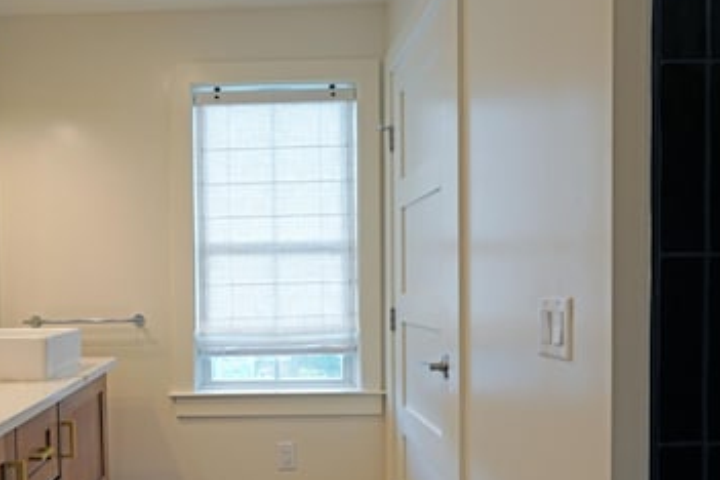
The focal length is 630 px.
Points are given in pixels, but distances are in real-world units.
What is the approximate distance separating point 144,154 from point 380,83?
1023 millimetres

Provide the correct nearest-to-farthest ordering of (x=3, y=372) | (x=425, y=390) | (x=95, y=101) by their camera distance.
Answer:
(x=3, y=372)
(x=425, y=390)
(x=95, y=101)

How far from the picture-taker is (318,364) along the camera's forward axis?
106 inches

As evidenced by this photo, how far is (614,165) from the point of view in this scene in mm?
1134

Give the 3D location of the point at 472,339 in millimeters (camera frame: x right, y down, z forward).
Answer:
(285, 267, 1723)

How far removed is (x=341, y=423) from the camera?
2.62 metres

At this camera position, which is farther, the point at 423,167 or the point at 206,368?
the point at 206,368

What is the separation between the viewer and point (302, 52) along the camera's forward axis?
271cm

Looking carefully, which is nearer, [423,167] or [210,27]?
[423,167]

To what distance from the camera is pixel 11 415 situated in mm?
1209

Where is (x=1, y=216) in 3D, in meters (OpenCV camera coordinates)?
(-1.51, -0.11, 2.46)

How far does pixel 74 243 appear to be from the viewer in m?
2.50

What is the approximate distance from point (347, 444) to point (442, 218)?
3.77 ft

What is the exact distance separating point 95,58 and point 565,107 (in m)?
2.03

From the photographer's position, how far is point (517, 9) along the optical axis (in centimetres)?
151

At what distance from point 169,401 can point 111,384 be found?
0.26 m

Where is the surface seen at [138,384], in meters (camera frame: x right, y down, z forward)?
(-0.93, 0.61, 2.51)

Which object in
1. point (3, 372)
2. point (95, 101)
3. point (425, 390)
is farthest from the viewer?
point (95, 101)

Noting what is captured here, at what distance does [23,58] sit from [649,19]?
2353 mm

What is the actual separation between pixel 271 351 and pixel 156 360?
0.49 metres

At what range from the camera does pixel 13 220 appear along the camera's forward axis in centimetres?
247

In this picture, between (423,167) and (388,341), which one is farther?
(388,341)

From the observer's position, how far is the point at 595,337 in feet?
3.77
